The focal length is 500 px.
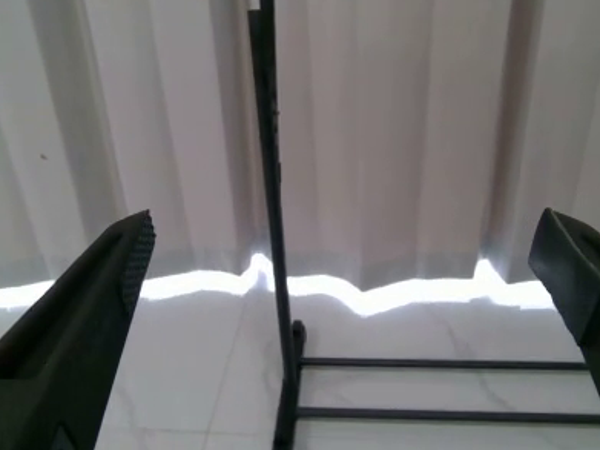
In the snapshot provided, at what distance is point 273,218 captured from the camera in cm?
80.7

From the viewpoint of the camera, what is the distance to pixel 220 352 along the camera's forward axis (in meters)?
1.14

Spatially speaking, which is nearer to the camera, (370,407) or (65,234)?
(370,407)

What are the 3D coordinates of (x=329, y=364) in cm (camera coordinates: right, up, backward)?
(6.7, -31.6, -111.9)

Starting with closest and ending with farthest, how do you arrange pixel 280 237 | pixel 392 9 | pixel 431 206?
pixel 280 237
pixel 392 9
pixel 431 206

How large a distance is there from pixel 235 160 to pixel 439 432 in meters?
0.74

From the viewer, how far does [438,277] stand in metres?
1.26

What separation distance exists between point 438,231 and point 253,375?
551 millimetres

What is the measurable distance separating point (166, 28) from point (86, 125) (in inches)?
11.85

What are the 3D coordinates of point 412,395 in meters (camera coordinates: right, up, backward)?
(0.235, -0.358, -1.035)

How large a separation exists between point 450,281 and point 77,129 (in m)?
0.98

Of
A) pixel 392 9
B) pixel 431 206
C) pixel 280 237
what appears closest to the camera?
pixel 280 237

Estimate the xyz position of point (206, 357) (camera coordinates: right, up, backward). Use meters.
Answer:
(-0.212, -0.303, -1.136)

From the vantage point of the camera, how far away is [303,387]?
42.17 inches

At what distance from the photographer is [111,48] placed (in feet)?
3.55

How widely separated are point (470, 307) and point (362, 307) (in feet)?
0.89

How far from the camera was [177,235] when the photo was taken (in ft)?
4.20

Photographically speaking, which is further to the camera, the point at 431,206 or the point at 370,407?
the point at 431,206

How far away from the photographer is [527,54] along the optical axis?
3.422 ft

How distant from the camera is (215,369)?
1105 mm

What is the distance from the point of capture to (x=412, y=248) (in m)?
1.23

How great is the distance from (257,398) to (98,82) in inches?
30.42
